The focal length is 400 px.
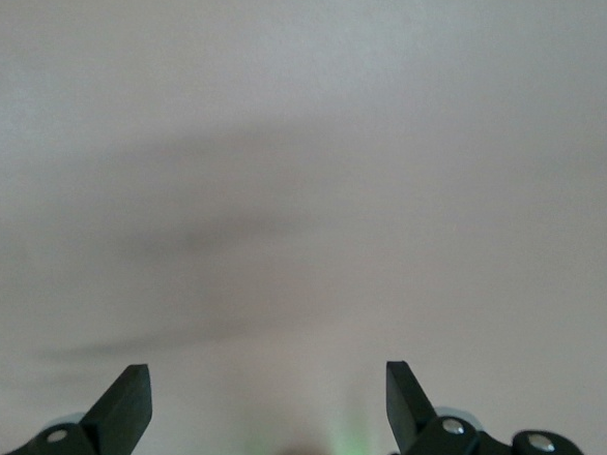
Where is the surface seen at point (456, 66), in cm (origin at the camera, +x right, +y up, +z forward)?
(18.8, 19.8, 49.1)

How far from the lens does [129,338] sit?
602mm

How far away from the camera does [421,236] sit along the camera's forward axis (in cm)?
56.3

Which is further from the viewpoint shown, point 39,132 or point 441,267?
point 441,267

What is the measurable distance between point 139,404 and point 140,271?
462 mm

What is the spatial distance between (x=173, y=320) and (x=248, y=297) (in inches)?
4.67

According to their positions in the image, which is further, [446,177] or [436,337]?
[436,337]

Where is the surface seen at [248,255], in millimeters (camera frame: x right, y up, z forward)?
(-78, -40, 564)

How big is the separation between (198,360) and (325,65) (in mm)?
465

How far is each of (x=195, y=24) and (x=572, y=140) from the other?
0.499 metres

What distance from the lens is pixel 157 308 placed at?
0.586 m

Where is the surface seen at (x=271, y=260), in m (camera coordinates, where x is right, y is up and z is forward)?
(-0.045, -0.046, 0.567)

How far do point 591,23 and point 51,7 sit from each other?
63.9 cm

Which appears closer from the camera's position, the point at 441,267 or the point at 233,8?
the point at 233,8

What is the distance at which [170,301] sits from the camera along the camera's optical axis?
22.95 inches

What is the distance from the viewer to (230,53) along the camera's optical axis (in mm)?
478

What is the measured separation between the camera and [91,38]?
0.467 metres

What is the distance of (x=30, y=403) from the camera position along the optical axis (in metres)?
0.635

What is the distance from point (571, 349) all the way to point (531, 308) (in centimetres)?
10.6

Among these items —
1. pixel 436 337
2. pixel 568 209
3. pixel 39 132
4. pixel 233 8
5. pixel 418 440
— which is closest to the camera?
pixel 418 440

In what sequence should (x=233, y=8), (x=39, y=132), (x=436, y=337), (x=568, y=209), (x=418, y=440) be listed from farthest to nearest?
1. (x=436, y=337)
2. (x=568, y=209)
3. (x=39, y=132)
4. (x=233, y=8)
5. (x=418, y=440)

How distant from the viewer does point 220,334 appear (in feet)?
1.982

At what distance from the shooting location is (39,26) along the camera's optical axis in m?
0.460
